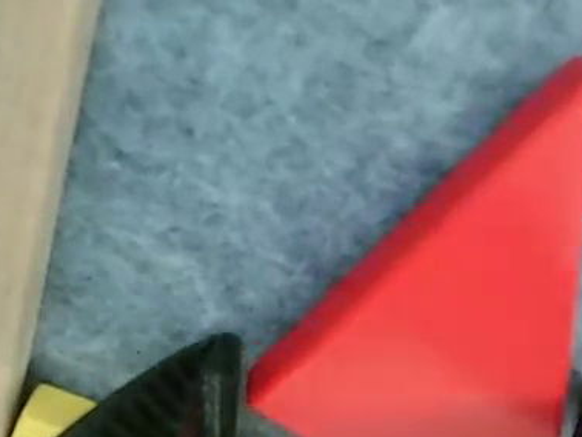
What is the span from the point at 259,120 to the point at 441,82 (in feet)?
0.081

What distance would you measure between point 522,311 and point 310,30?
48 millimetres

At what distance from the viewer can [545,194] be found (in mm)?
88

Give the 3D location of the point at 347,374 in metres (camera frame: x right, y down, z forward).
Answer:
(0.008, 0.023, 0.103)

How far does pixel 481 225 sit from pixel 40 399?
0.077 metres

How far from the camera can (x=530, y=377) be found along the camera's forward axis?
10.4cm

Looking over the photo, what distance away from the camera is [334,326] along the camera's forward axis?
0.099 metres

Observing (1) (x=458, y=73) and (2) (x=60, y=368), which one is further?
(2) (x=60, y=368)

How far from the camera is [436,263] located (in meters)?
0.093

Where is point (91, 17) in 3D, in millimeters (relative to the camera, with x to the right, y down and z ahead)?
(-24, -25, 85)

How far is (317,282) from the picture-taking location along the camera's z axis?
0.107m

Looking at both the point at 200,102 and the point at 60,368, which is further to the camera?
the point at 60,368

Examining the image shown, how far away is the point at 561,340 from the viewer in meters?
0.100

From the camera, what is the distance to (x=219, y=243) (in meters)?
0.104

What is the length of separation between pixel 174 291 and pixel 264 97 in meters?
0.035

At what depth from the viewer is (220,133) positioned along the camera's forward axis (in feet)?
0.314

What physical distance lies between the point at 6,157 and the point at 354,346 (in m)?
0.054

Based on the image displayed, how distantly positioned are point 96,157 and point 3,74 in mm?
19

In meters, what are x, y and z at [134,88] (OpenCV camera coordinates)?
(-0.021, -0.017, 0.093)

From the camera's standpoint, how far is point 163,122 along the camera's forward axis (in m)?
0.095
